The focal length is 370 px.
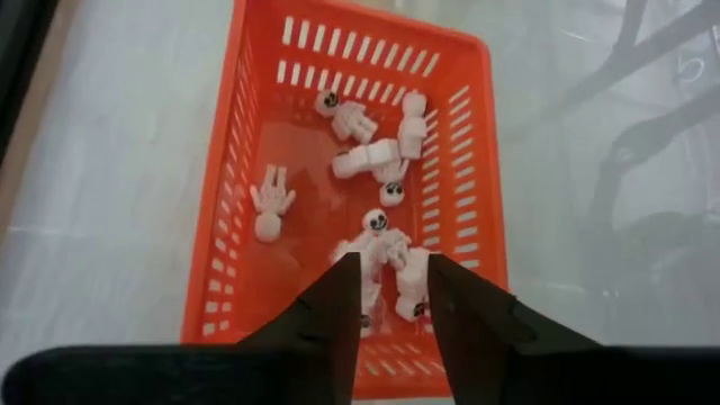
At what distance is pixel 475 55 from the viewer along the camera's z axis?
170mm

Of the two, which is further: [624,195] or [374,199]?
[624,195]

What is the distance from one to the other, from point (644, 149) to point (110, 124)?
34.6 cm

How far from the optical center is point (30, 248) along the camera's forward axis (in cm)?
14.5

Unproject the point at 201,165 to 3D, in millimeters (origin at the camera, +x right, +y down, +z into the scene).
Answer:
(-77, -19, 173)

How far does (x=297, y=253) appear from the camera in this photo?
172 millimetres

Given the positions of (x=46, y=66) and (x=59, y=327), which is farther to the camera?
(x=46, y=66)

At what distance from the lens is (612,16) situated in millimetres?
305

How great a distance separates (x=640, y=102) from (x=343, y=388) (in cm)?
33.0

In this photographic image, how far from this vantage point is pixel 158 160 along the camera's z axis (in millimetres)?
168

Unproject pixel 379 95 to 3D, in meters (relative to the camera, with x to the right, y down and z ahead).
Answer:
(0.009, -0.060, 0.195)

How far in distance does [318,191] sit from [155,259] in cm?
7.9

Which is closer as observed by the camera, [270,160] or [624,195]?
[270,160]

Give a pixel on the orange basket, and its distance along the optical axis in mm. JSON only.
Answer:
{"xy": [219, 264], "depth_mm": 132}

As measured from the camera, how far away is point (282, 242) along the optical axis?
6.74 inches

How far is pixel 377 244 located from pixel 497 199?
2.36 inches

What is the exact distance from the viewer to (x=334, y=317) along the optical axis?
6.7 centimetres

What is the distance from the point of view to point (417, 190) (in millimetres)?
195
